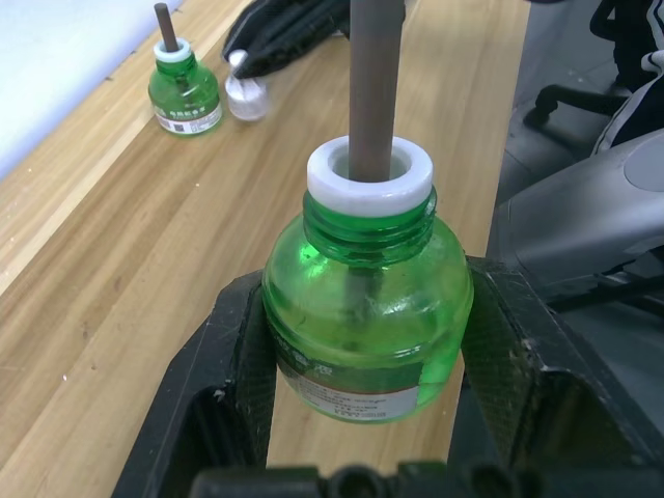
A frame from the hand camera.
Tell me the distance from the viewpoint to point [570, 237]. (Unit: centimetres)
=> 34.0 centimetres.
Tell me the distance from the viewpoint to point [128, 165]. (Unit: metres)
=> 0.273 metres.
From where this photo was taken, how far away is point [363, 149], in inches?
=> 2.6 inches.
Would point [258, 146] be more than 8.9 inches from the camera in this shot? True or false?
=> True.
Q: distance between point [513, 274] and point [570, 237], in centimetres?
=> 30.6 centimetres.
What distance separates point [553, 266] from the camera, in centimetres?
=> 36.7 centimetres.
